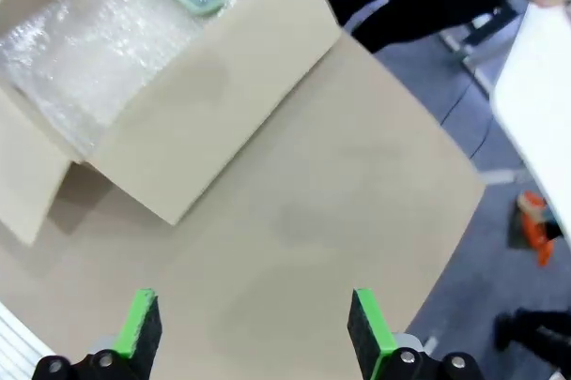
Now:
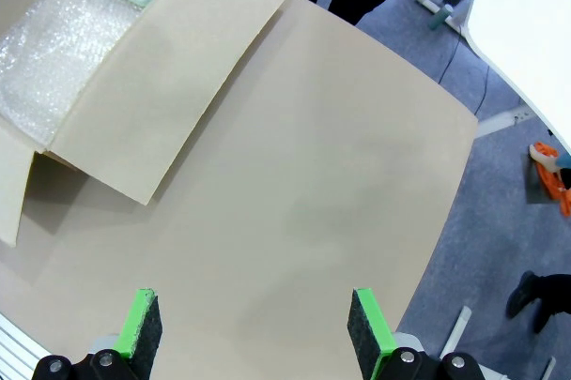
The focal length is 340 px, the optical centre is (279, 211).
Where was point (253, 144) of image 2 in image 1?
[284, 179]
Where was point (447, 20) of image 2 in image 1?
[464, 60]
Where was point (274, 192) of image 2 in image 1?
[296, 229]
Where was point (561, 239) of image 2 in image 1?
[533, 287]
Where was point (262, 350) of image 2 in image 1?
[260, 372]
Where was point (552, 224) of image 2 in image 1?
[527, 272]
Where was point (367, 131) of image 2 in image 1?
[389, 183]
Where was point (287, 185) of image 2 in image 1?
[309, 224]
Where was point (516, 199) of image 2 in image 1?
[496, 242]
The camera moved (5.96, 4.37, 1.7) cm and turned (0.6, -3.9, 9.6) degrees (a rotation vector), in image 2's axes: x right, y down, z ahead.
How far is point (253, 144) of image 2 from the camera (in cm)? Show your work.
In image 1: (284, 179)
Lens distortion: small
Corrected for the turn = (284, 179) rotated by (-0.6, 3.9, -9.6) degrees = (302, 180)
Disparity in x = 302 − 253 = 49 px
Pixels from centre = 302 − 279 = 23 px
Depth = (focal length × move right − pixels from centre × move ahead) ÷ disparity = (340 × 5.96 − 23 × 1.7) ÷ 49 = (2026.4 − 39.1) ÷ 49 = 1987.3 ÷ 49 = 40.6 cm
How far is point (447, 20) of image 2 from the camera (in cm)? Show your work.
In image 1: (464, 60)
Lens distortion: too large to triangulate
Estimated depth ≈ 146.1 cm
